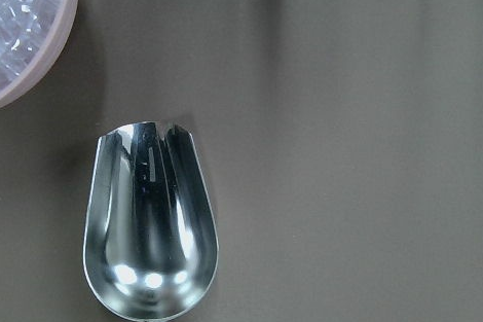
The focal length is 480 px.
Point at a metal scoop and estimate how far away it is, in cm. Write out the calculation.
Position in the image: (149, 227)
Endpoints: (89, 284), (205, 292)
Size in pixels = sqrt((205 - 89)^2 + (292 - 284)^2) = 116 px
Physical size: about 8.2 cm
Depth = focal length * physical size / size in pixels = 480 * 8.2 / 116 = 33.9 cm
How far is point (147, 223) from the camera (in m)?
0.347
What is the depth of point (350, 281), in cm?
37.6
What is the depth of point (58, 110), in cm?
37.1
